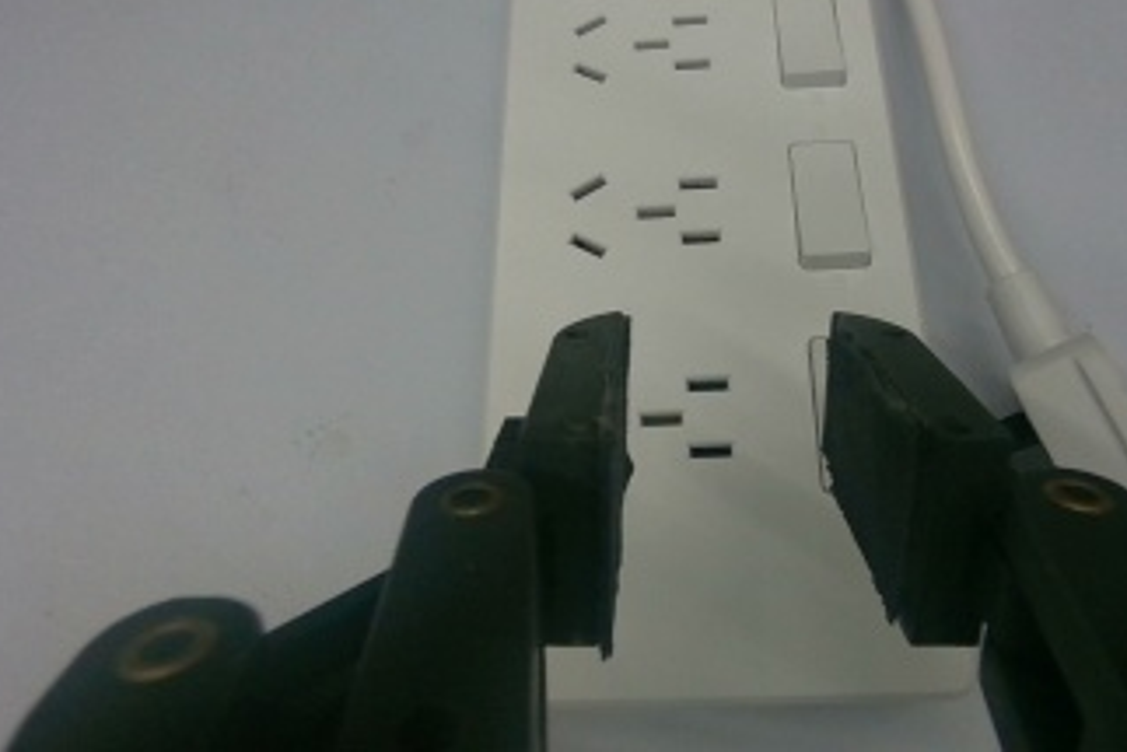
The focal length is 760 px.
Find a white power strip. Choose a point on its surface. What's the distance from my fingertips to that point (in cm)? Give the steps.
Where the fingertips would meet: at (720, 375), depth ≈ 11.2 cm
White power strip: at (705, 218), depth ≈ 15.8 cm
Ahead = object depth - fingertip depth = 15.8 - 11.2 = 4.6 cm
Right of the fingertips ≈ 0.0 cm
Down from the fingertips ≈ -3.0 cm
Distance = √(ahead² + right² + down²) = √(4.6² + 0.0² + (-3.0)²) = 5.5 cm
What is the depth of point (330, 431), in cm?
17.3
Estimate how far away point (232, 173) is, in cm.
20.1
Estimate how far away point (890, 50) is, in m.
0.20
